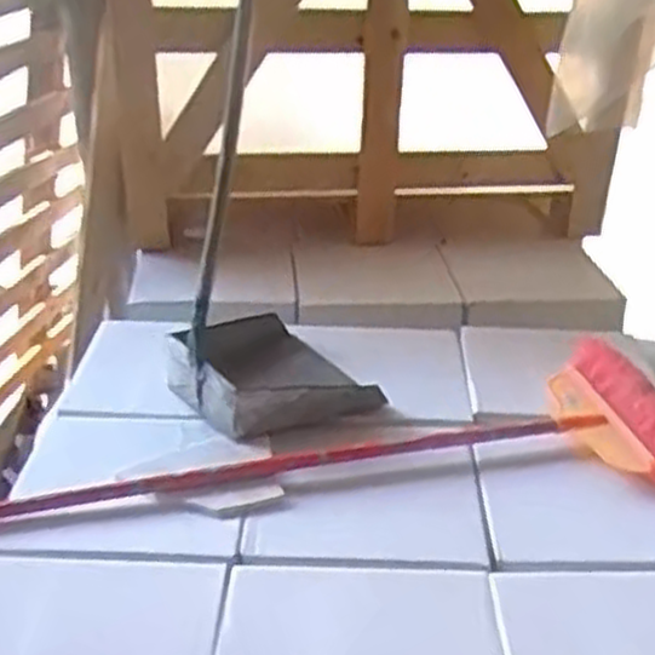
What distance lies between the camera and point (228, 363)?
1634mm

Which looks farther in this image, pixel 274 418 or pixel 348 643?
pixel 274 418

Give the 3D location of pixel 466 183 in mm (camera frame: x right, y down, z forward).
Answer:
(311, -315, 2177)

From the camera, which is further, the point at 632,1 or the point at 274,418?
the point at 632,1

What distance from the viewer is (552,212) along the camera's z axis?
2212mm

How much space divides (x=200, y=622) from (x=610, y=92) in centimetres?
145.9

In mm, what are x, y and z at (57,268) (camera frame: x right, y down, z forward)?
(-755, -158, 2686)

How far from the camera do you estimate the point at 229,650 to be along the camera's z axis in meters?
1.045

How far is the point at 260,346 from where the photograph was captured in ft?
5.497

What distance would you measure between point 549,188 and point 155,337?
40.60 inches

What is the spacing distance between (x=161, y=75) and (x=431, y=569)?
3.950 feet

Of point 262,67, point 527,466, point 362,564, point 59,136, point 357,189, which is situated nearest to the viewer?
point 362,564

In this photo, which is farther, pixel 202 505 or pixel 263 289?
pixel 263 289

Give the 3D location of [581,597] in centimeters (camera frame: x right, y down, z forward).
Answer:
(31.7, 33.7, 114.5)

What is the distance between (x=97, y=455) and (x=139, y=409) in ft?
0.333

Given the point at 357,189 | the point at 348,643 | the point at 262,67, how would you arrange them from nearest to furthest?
the point at 348,643
the point at 262,67
the point at 357,189

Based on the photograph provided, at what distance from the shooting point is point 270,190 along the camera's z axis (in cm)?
211.0

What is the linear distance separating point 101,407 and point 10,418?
36.37 inches

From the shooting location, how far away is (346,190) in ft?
7.097

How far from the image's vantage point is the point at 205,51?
1.917 meters

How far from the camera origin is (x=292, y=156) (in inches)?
82.83

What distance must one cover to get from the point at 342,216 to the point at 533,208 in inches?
17.22

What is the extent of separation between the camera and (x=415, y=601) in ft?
3.703
